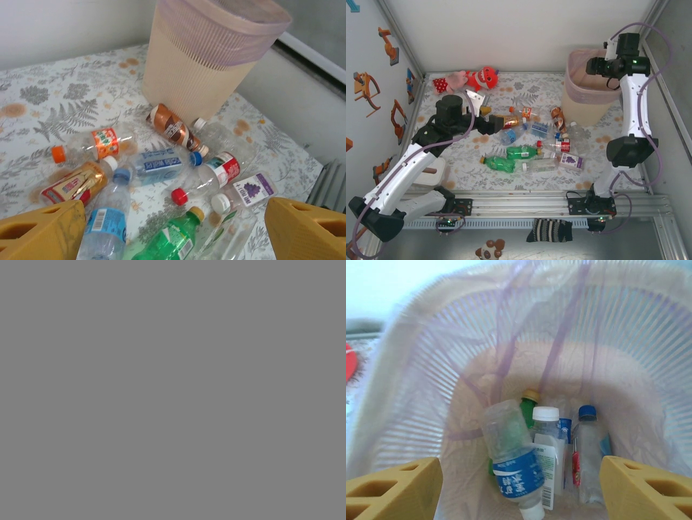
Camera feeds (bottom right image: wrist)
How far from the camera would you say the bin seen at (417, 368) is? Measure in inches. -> 7.1 in
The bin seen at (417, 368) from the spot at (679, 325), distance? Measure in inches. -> 8.6 in
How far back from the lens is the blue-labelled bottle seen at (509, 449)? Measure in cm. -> 27.8 cm
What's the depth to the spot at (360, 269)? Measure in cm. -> 41.1 cm
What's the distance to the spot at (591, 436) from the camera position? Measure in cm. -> 35.8 cm
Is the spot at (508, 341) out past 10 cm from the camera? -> yes
